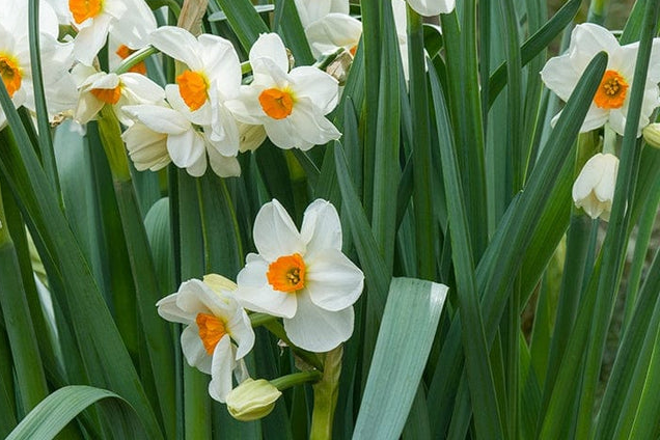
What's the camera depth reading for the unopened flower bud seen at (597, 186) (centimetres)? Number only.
76
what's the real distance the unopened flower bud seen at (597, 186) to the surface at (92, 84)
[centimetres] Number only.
21
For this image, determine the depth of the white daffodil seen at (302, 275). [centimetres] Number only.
73
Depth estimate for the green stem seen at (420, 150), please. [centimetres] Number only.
75
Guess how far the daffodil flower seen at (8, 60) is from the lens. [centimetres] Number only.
74
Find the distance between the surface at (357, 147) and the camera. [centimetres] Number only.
77
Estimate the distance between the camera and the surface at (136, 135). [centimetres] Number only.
74
